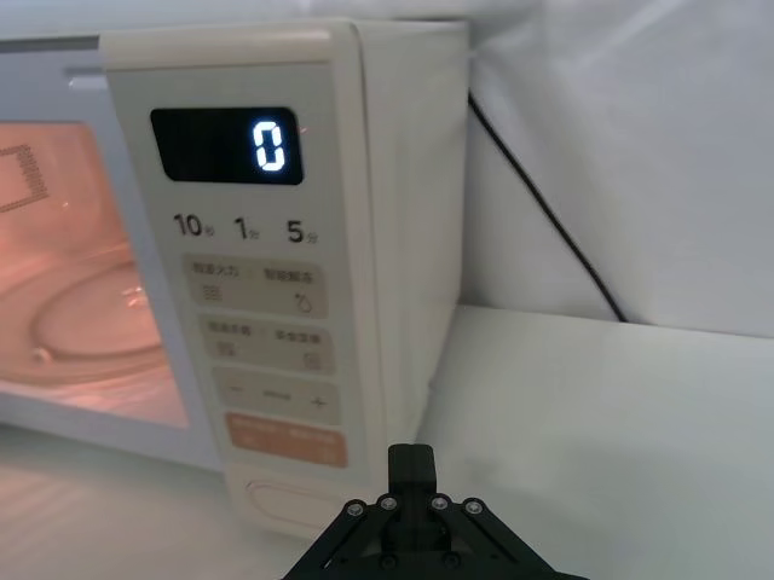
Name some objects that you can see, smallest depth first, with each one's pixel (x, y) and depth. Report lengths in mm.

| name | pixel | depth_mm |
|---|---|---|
| white microwave oven | [236, 250] | 174 |
| black power cord | [473, 104] | 391 |

